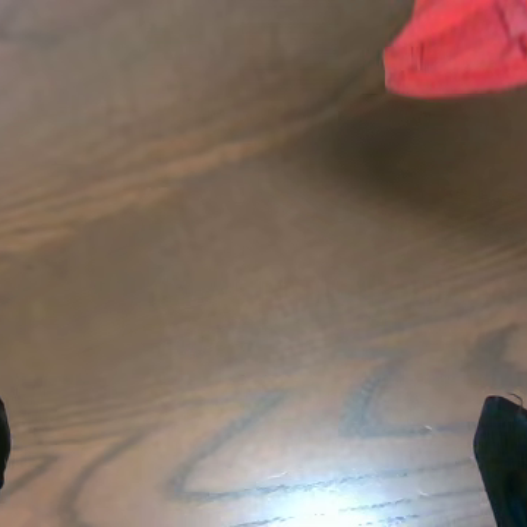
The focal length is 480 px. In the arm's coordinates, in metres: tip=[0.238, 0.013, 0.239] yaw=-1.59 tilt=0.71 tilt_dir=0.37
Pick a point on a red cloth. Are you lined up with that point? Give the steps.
Red cloth: pixel (473, 46)
Going straight down, the gripper lands at: (353, 387)
Offset right in the image ≈ 0.095 m
Offset up in the image ≈ 0.237 m
Image right, in the arm's axes = (cos(yaw), sin(yaw)) = (cos(-1.59), sin(-1.59)) = (-0.019, -1.000)
Image up, in the arm's axes = (-sin(yaw), cos(yaw)) = (1.000, -0.019)
Move = offset right * image right + offset up * image up = 0.095 * (-0.019, -1.000) + 0.237 * (1.000, -0.019) = (0.235, -0.100) m
Target = tip + move = (0.238, 0.013) + (0.235, -0.100) = (0.473, -0.087) m
Length of the move = sqrt(0.235^2 + (-0.100)^2) = 0.255 m
Lined up (within 0.02 m)? 0.255 >= 0.02, so no
